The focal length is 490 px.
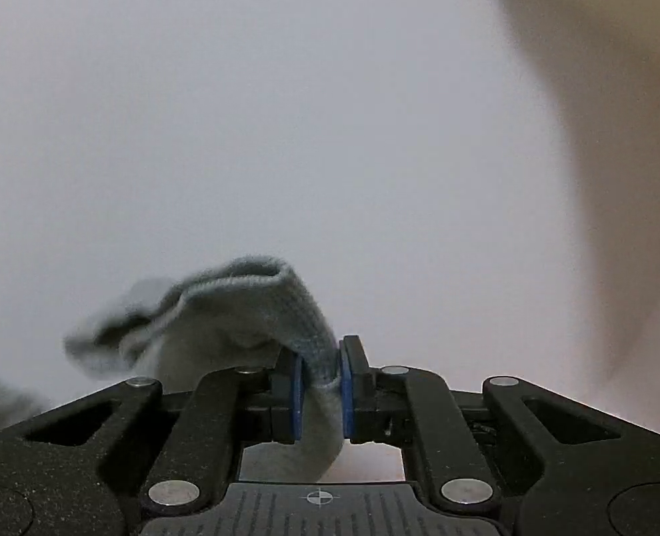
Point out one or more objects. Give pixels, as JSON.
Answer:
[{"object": "ribbed cuff", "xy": [257, 310]}]

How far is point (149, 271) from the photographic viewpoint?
319mm

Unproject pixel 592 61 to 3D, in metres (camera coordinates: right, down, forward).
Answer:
(0.181, -0.136, 0.279)

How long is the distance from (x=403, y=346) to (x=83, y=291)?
0.24 m

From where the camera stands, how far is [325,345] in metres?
0.11

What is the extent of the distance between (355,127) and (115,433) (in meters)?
0.26

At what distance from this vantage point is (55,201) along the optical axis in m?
0.30

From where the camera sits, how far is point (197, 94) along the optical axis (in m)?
0.28

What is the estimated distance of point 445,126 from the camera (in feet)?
0.99

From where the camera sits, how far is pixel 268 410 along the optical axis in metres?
0.09

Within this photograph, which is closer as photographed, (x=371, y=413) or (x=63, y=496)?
(x=63, y=496)

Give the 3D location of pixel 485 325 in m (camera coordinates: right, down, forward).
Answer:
(0.118, 0.044, 0.359)

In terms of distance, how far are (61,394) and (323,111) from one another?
30.7 centimetres

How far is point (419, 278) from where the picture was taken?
0.34 m

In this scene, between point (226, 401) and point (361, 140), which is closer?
point (226, 401)

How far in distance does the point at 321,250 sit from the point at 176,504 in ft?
0.91

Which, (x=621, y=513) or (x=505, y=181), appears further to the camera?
(x=505, y=181)

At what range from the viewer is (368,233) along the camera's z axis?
0.33 m
